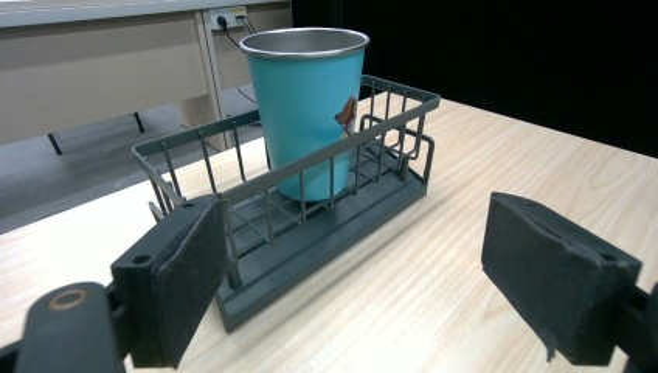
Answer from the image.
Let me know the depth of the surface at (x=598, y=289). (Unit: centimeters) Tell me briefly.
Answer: Close to 6.3 cm.
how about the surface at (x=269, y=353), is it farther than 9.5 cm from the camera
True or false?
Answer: True
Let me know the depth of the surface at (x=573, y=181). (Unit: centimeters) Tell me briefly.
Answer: Maybe 37.3 cm.
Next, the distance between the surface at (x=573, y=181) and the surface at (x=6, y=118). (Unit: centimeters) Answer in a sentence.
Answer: My estimate is 161.6 cm.
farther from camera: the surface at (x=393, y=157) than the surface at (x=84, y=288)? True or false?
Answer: True
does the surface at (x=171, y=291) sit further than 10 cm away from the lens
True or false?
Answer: False
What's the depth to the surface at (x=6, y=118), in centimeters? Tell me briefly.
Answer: Approximately 116.3 cm.
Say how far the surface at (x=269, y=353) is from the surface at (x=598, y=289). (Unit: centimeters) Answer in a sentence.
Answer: They're about 19.8 cm apart.
